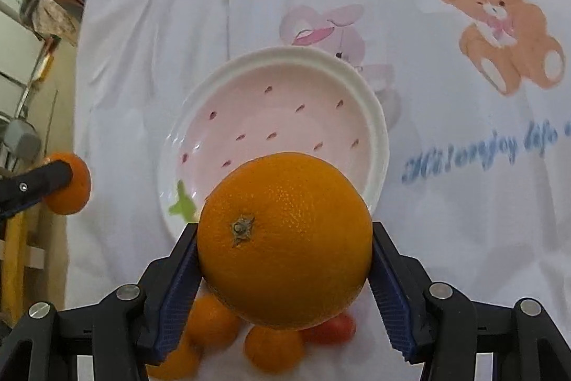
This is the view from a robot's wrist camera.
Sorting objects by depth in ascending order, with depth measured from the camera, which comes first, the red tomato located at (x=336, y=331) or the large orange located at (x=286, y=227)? The large orange.
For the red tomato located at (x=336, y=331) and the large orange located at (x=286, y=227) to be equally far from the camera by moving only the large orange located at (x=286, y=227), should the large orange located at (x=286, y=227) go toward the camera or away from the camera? Away from the camera.
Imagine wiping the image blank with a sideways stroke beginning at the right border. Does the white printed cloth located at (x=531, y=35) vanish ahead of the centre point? Yes.
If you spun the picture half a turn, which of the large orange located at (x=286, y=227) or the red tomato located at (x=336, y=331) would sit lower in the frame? The large orange.
